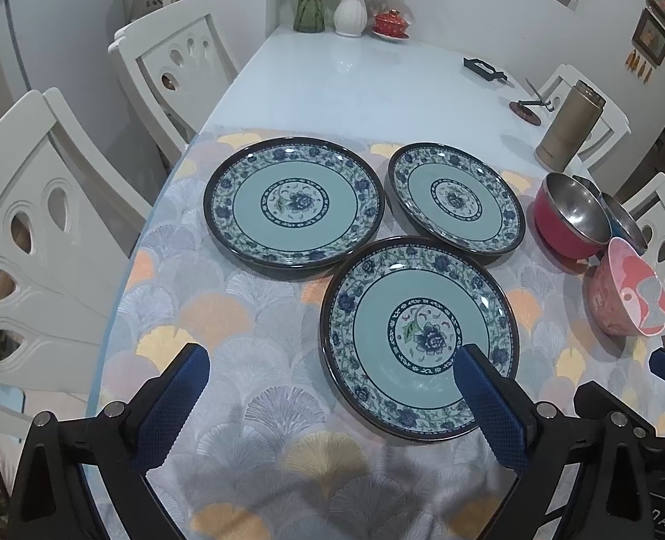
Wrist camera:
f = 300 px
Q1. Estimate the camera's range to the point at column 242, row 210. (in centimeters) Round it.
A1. ~28 centimeters

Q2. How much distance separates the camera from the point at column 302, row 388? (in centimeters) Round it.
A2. ~21 centimeters

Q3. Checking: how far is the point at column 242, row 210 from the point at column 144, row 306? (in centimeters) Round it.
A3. ~13 centimeters

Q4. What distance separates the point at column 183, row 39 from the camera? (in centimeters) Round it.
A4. ~40 centimeters

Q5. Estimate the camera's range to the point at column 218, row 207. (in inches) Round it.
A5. ~11 inches

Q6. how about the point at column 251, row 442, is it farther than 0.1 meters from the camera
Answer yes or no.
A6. yes

